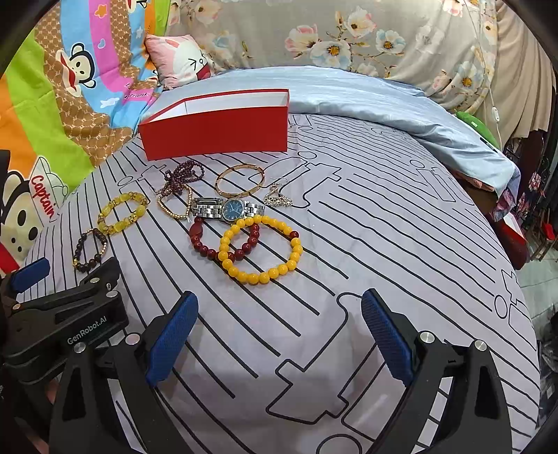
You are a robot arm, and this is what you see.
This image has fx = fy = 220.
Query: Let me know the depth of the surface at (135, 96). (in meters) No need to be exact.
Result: 0.48 m
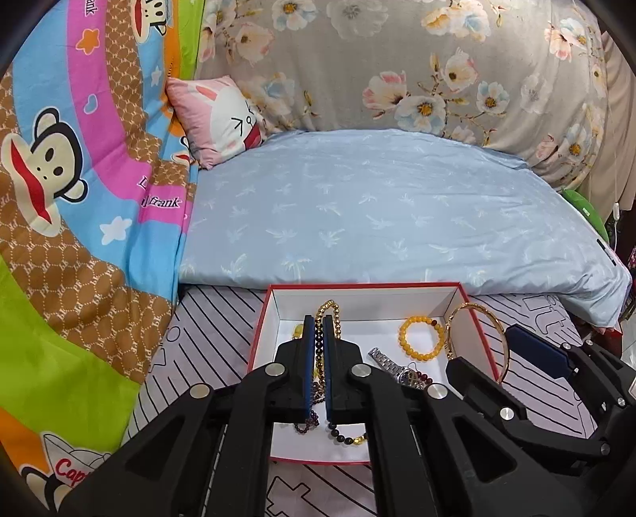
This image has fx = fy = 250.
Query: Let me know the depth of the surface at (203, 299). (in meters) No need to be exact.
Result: 0.33 m
